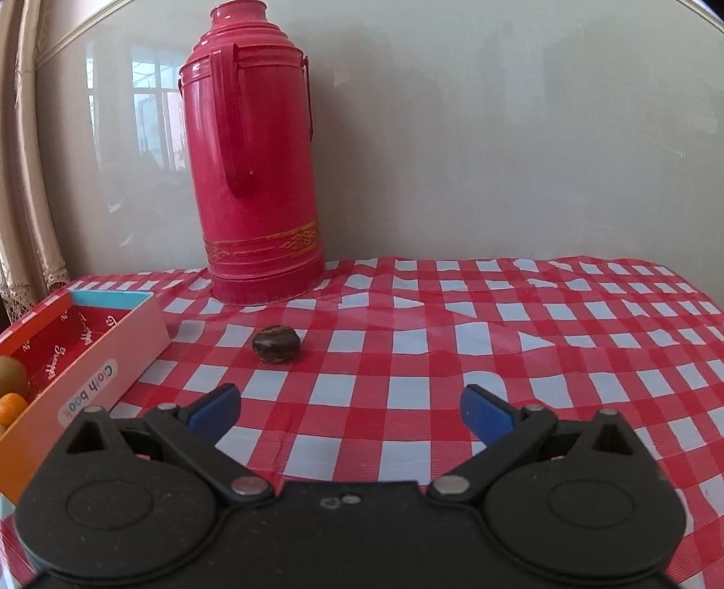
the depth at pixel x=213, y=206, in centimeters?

33.5 centimeters

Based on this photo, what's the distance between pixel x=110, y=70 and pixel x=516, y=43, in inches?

26.4 inches

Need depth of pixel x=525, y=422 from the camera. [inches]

3.1 inches

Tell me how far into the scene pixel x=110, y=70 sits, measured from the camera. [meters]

0.392 meters

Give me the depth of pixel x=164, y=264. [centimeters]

54.4 centimeters

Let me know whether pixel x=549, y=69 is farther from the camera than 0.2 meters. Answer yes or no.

yes

